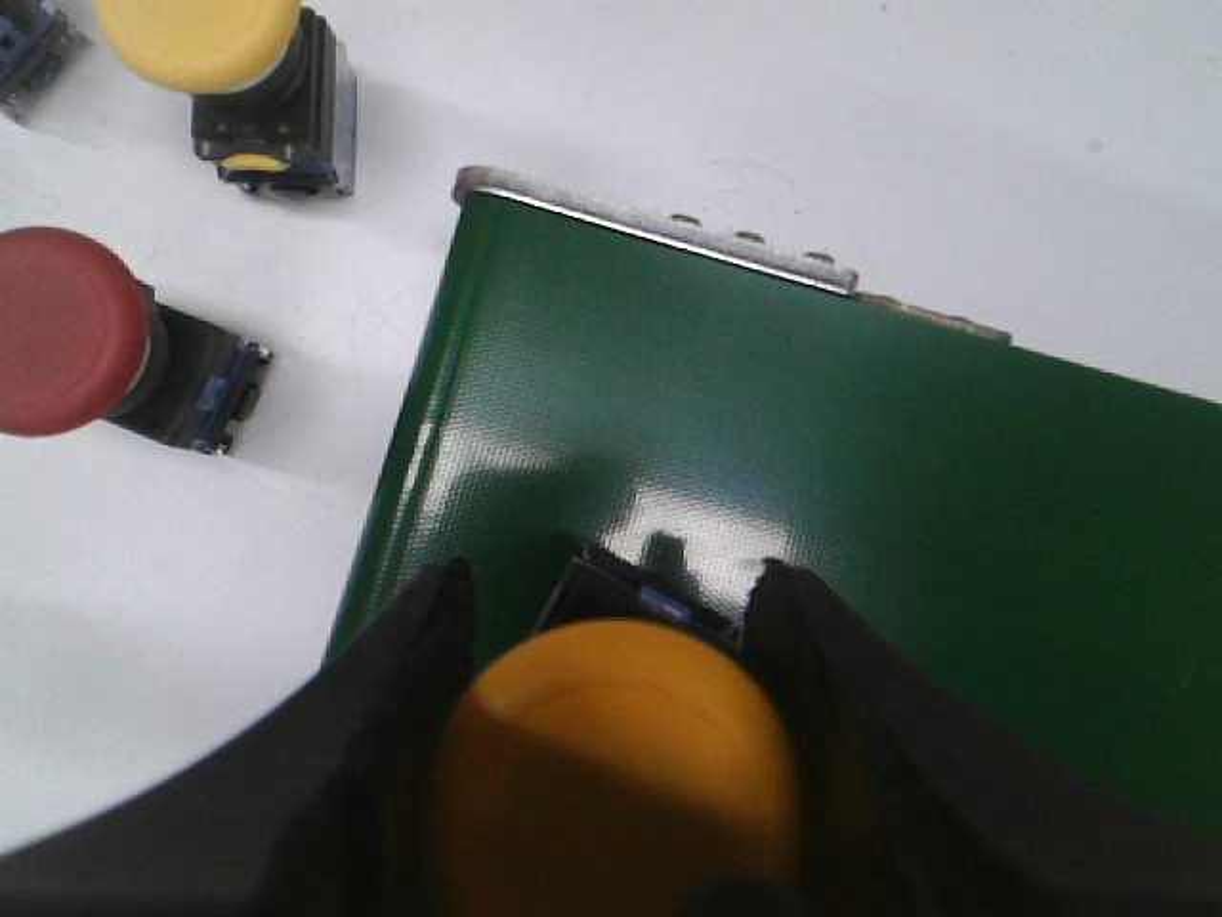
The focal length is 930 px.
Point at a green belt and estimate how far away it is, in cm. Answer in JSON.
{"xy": [860, 497], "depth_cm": 18.0}
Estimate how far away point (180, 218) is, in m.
0.247
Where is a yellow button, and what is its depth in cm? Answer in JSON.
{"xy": [621, 767], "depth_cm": 9.5}
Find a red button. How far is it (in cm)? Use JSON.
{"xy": [67, 352], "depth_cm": 16.9}
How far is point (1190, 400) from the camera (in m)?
0.185
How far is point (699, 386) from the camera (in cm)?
18.0
